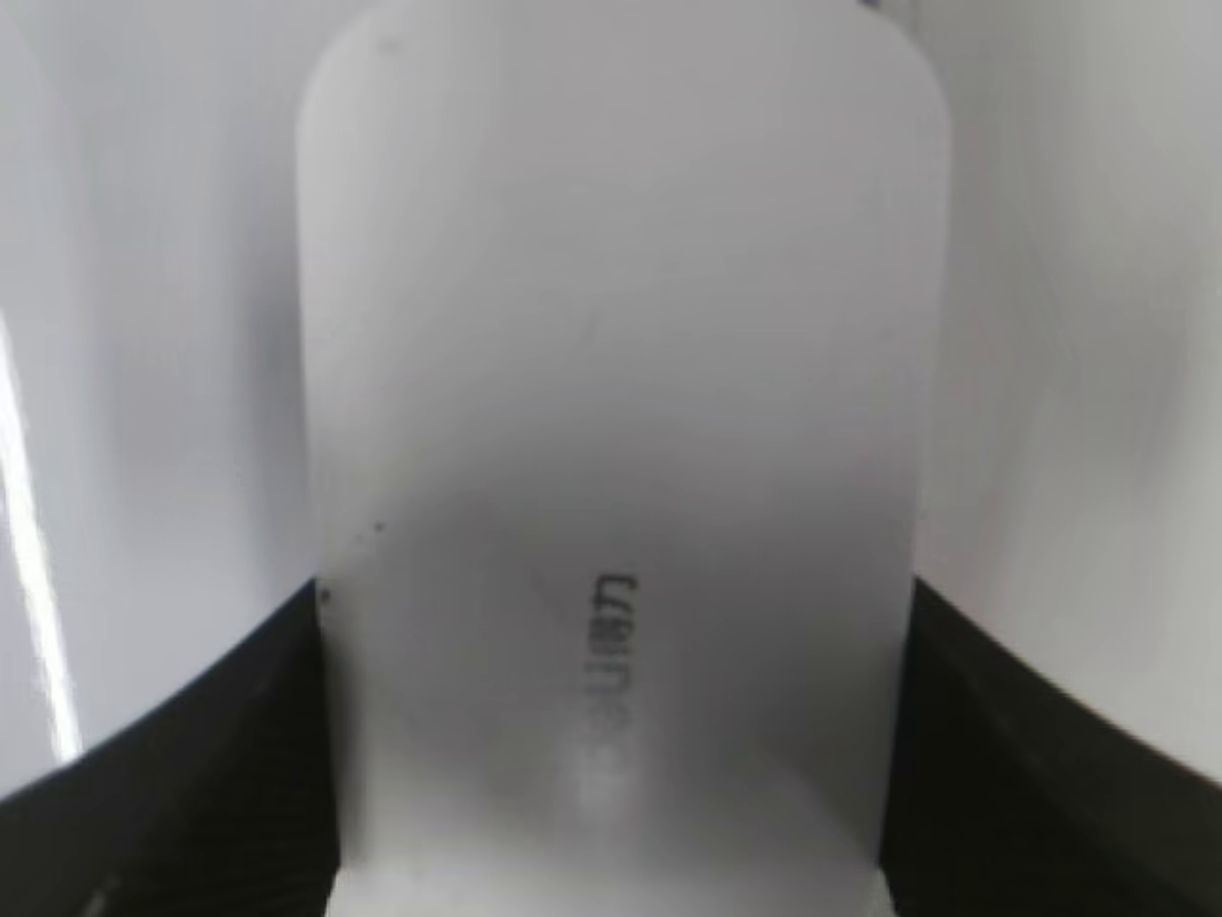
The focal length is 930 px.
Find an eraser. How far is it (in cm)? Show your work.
Position in the image: (623, 440)
Edge pixels: (310, 458), (917, 458)
Size in pixels = 917 - 310 = 607 px
True size ≈ 6.0 cm
Distance from the camera = focal length · true size / size in pixels = 930 · 6.0 / 607 = 9.2 cm
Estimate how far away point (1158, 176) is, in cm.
12.8
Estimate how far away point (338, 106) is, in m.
0.086
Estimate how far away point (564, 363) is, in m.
0.088
